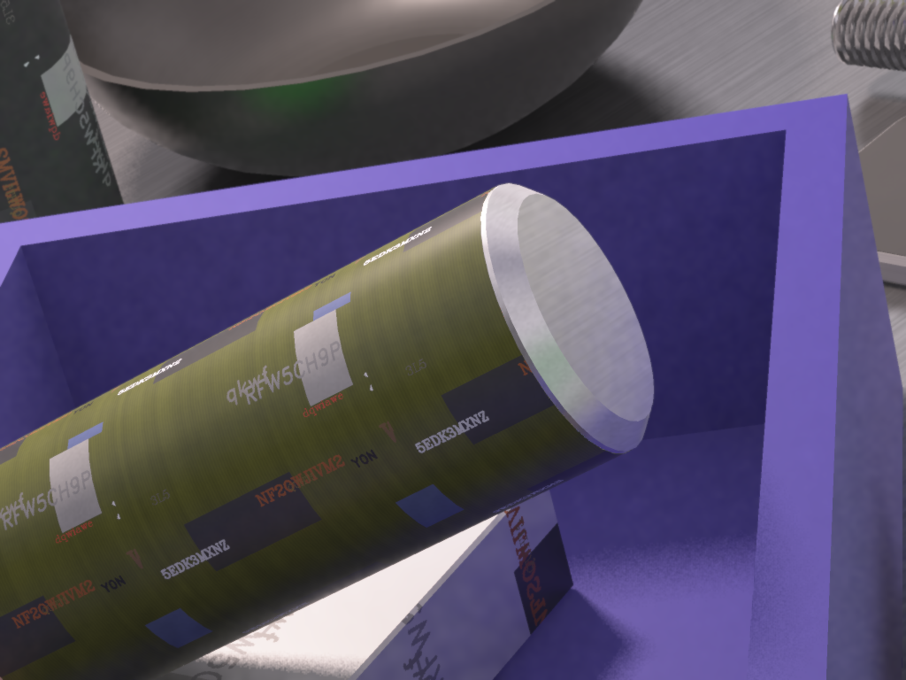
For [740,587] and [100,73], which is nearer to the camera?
[740,587]

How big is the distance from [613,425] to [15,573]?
116 millimetres

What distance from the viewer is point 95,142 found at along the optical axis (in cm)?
83.5

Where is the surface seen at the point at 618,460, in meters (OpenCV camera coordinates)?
(0.037, 0.027, 0.711)

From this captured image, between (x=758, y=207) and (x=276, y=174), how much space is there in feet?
0.695

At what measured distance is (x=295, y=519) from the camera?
1.850ft

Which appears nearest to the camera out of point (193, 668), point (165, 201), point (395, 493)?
point (395, 493)

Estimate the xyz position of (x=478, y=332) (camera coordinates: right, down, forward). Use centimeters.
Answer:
(0.4, -0.1, 54.4)

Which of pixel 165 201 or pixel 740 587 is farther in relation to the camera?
pixel 165 201

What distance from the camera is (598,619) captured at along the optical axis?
25.92 inches

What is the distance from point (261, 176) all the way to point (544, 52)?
10.6 cm

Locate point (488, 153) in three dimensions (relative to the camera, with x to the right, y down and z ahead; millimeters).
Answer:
(8, -41, 695)

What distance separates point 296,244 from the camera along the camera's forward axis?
0.701m

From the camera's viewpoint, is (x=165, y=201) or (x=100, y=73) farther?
(x=100, y=73)

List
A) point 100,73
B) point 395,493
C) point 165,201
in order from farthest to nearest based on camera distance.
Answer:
1. point 100,73
2. point 165,201
3. point 395,493

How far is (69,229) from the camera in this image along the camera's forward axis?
712mm

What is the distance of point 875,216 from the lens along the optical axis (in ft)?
2.530

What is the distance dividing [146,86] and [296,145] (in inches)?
1.68

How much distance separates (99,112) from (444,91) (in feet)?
0.576

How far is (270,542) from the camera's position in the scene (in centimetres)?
56.7

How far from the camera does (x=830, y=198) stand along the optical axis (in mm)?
640

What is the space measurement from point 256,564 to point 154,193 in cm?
34.3

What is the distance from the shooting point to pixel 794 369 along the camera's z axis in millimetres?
585
